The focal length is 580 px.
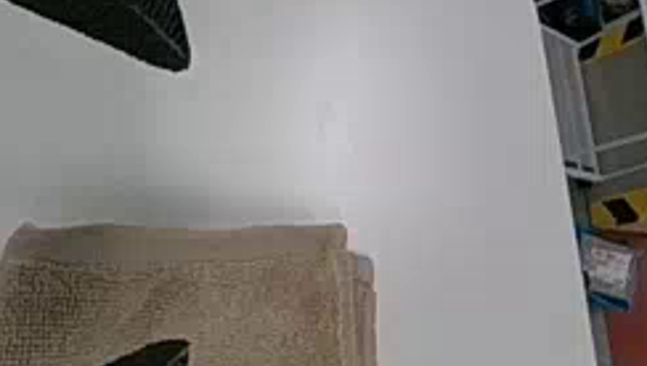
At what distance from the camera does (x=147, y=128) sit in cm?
26.6

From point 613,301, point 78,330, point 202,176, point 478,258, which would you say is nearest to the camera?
point 78,330

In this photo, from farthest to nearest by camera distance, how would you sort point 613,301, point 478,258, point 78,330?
point 613,301, point 478,258, point 78,330

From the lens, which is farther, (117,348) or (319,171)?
(319,171)

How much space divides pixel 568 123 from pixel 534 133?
5.470ft

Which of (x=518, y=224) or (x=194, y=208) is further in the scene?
(x=518, y=224)

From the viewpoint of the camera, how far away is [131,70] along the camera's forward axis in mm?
269

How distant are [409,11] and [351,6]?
0.170 feet

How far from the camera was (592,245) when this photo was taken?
1.824 meters

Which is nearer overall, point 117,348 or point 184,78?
point 117,348

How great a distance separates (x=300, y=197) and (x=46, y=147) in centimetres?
11.5

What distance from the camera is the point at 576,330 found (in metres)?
0.411

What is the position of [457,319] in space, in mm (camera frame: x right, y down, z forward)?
(83, 85, 345)

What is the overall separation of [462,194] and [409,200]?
0.049 metres

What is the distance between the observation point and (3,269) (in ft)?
0.718

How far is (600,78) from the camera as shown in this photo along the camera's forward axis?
6.683 ft

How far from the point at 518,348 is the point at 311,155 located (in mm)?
195

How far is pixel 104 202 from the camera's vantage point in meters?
0.248

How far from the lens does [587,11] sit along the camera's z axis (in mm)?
2097

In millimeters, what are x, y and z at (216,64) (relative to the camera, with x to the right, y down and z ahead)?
(-51, -57, 294)

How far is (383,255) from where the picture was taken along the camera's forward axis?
32.3 cm

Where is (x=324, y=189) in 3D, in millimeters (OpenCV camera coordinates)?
(2, 4, 312)

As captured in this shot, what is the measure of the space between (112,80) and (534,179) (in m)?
0.302
